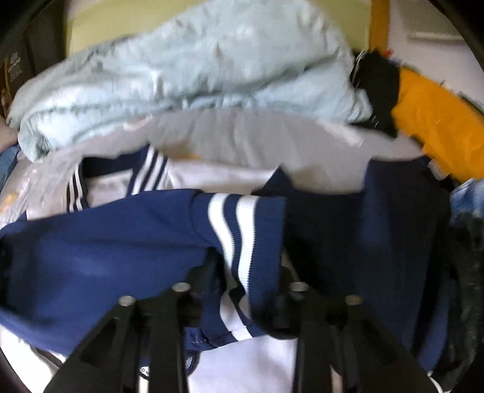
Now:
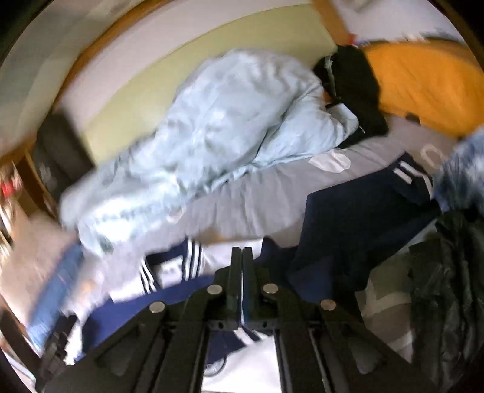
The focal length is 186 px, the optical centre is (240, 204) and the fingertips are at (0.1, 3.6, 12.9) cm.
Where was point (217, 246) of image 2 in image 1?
[189, 164]
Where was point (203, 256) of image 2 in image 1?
[167, 172]
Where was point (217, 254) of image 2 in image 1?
[187, 173]
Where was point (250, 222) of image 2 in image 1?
[240, 150]
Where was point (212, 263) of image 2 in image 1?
[177, 184]
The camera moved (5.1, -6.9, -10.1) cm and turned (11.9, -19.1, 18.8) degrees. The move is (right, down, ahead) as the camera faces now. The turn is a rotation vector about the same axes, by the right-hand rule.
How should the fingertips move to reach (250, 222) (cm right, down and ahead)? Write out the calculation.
Match in image 1: (240, 150)
Lens distortion: small
Without the rotation = (240, 150) rotated by (-11.9, 19.1, -18.8) degrees = (291, 181)
Parallax in x = 291 - 250 = 41 px
Pixels from centre = 291 - 240 = 51 px
Depth = (focal length * move right - pixels from centre * move ahead) / parallax = (186 * 5.1 - 51 * (-10.1)) / 41 = (948.6 - (-515.1)) / 41 = 1463.7 / 41 = 35.7 cm
Right of the camera = (x - centre x) * depth / focal length = (250 - 240) * 35.7 / 186 = 1.9 cm
Down from the camera = (y - centre y) * depth / focal length = (222 - 204) * 35.7 / 186 = 3.5 cm
Offset = (right, down, depth) - fingertips = (1.9, 3.5, 35.7) - (0.1, 3.6, 12.9) = (1.8, -0.1, 22.8) cm
Between the fingers? no
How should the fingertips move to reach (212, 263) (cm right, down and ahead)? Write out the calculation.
Match in image 1: (177, 184)
Lens distortion: small
Without the rotation = (177, 184) rotated by (-11.9, 19.1, -18.8) degrees = (244, 233)
Parallax in x = 244 - 212 = 32 px
Pixels from centre = 244 - 240 = 4 px
Depth = (focal length * move right - pixels from centre * move ahead) / parallax = (186 * 5.1 - 4 * (-10.1)) / 32 = (948.6 - (-40.4)) / 32 = 989 / 32 = 30.9 cm
Right of the camera ~ -4.9 cm
Down from the camera ~ 10.3 cm
Offset = (right, down, depth) - fingertips = (-4.9, 10.3, 30.9) - (0.1, 3.6, 12.9) = (-5.0, 6.7, 18.0) cm
Between the fingers? no
